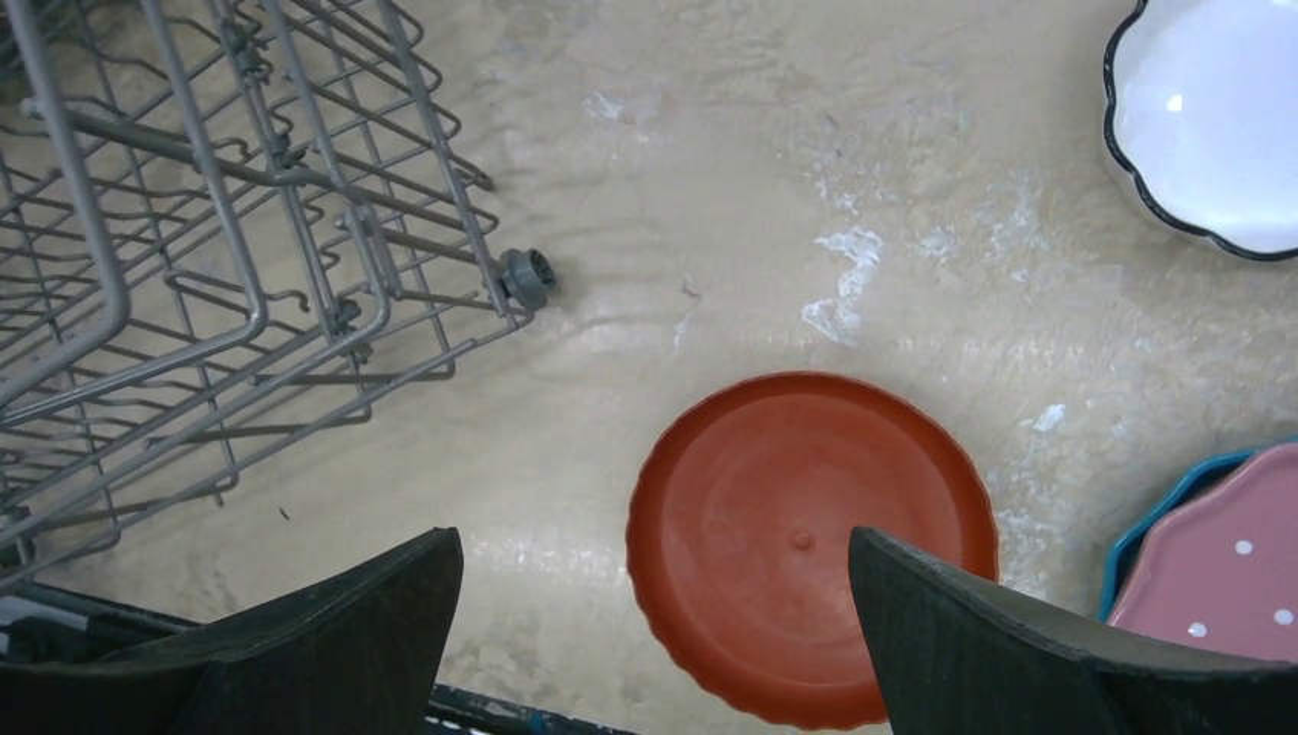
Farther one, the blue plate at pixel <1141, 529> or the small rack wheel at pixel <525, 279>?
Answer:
The small rack wheel.
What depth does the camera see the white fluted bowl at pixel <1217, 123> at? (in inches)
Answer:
11.4 inches.
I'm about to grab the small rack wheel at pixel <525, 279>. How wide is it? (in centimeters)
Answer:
3.2 centimeters.
